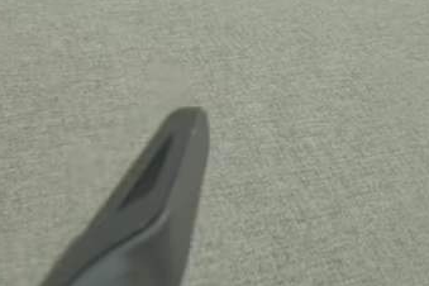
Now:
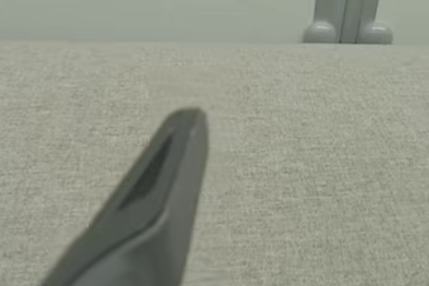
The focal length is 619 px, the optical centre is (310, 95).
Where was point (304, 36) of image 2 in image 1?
out of view
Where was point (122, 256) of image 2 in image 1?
on the gripper
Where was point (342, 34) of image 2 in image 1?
out of view
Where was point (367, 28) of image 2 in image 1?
out of view
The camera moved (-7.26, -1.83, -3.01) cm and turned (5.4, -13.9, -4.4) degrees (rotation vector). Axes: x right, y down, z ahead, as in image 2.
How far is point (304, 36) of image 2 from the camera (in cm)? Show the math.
In image 1: out of view, so can't triangulate
Depth by eye ≈ 72.7 cm
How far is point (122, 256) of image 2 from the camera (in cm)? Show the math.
In image 1: it moves with the camera, so can't triangulate
Depth by eye ≈ 7.5 cm
